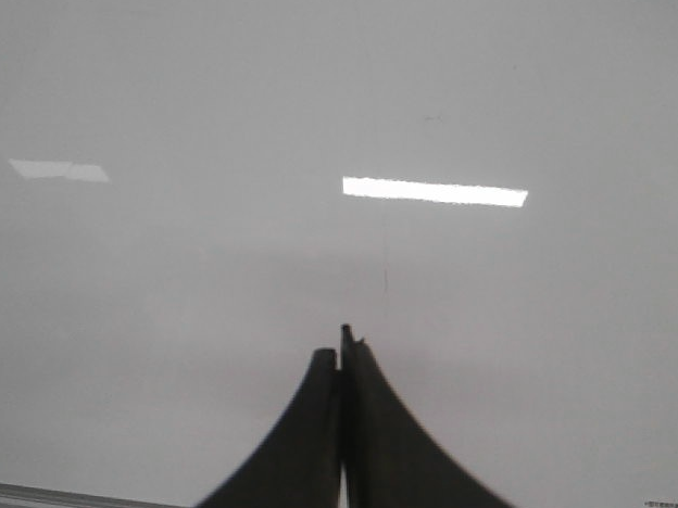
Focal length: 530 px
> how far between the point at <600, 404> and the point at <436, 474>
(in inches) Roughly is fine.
approx 11in
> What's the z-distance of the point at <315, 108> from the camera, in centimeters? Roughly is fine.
Looks like 31cm.
